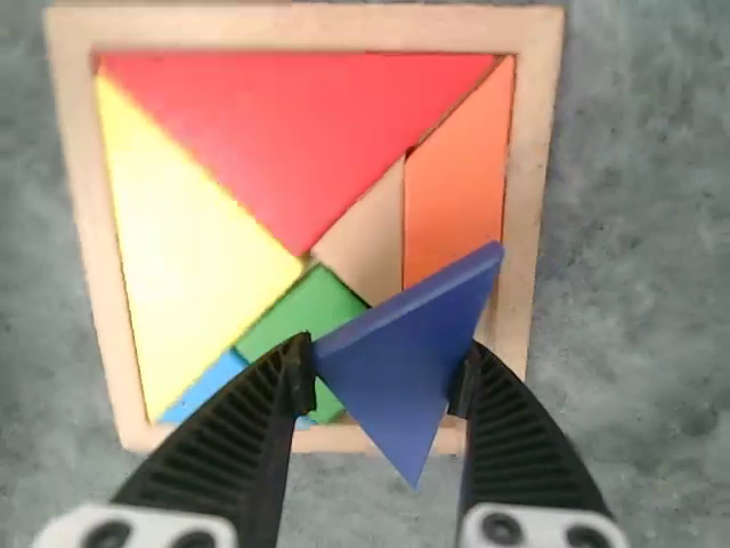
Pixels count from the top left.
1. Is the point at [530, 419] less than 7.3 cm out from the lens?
No
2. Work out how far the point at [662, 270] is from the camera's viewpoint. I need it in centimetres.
It's roughly 14.9 cm from the lens.
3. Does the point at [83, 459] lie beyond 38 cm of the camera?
No
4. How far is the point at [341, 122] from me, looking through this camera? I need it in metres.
Somewhere near 0.129 m.
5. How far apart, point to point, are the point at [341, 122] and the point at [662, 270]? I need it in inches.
roughly 4.0 in
